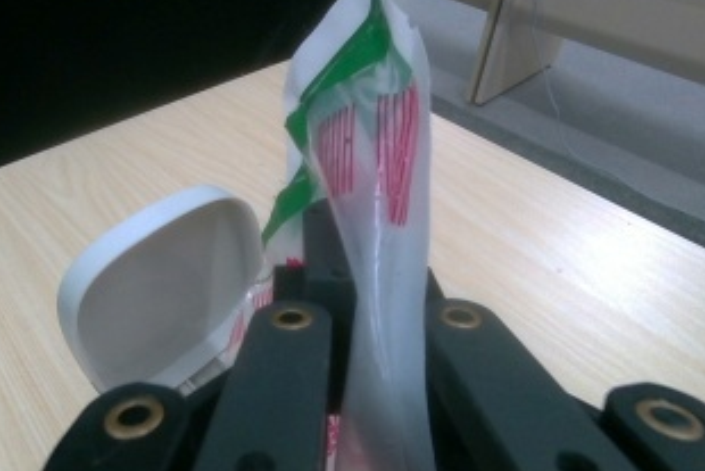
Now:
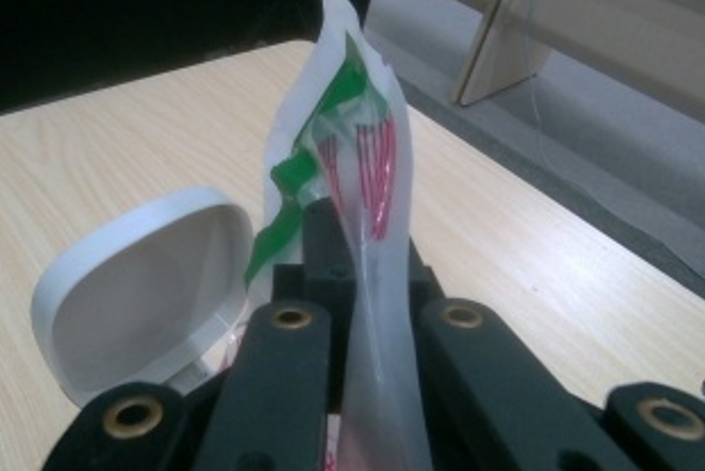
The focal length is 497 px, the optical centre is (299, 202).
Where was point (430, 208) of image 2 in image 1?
[446, 202]
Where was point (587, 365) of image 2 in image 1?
[620, 340]
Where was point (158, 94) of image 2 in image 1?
[171, 121]
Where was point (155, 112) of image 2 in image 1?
[170, 138]
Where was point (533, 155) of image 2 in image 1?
[556, 146]
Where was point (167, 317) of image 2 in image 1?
[186, 315]
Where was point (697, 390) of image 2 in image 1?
out of view
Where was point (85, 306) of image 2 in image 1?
[105, 302]
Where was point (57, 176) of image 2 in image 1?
[83, 207]
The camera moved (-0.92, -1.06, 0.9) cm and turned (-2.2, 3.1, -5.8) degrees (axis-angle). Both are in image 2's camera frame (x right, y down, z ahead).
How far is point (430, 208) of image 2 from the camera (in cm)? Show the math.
Match in image 1: (446, 202)
Lens distortion: small
Without the rotation = (446, 202) rotated by (2.2, -3.1, 5.8) degrees = (417, 196)
Parallax in x = 417 − 430 = -13 px
Pixels from centre = 417 − 299 = 118 px
Depth = (focal length × move right − pixels from centre × move ahead) / parallax = (497 × (-0.92) − 118 × 0.9) / (-13) = (-457.24 − 106.2) / (-13) = -563.44 / (-13) = 43.3 cm
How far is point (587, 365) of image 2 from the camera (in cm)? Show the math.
Match in image 1: (620, 340)
Lens distortion: small
Without the rotation = (620, 340) rotated by (2.2, -3.1, 5.8) degrees = (566, 345)
Parallax in x = 566 − 587 = -21 px
Pixels from centre = 566 − 299 = 267 px
Depth = (focal length × move right − pixels from centre × move ahead) / parallax = (497 × (-0.92) − 267 × 0.9) / (-21) = (-457.24 − 240.3) / (-21) = -697.54 / (-21) = 33.2 cm
